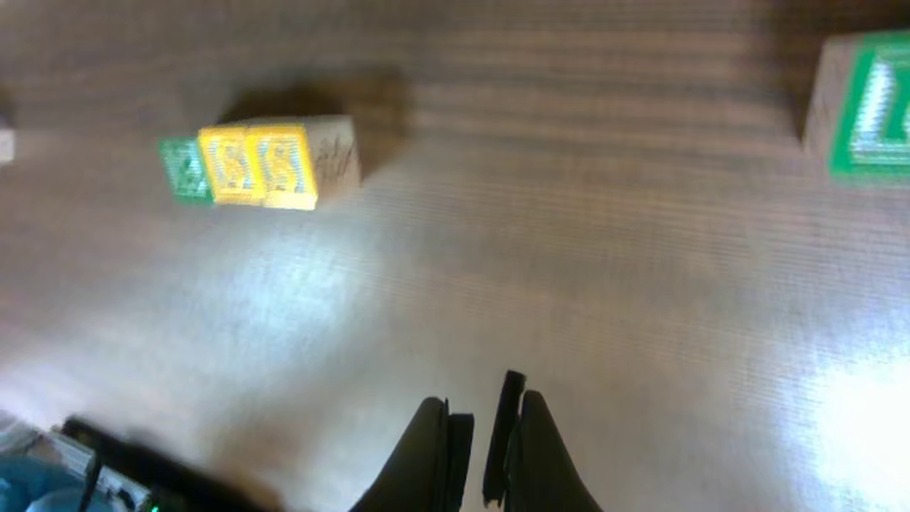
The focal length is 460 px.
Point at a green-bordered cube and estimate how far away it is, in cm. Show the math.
Location: (178, 148)
Opposite edges: (175, 138), (196, 203)
Apparent span = sqrt((196 - 175)^2 + (203 - 138)^2) = 68 px
Physical span: about 3.1 cm
Distance from the camera = focal length * physical span / apparent span = 460 * 3.1 / 68 = 21.0 cm
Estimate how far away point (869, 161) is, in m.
0.107
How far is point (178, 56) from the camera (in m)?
0.228
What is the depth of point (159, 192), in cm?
27.8
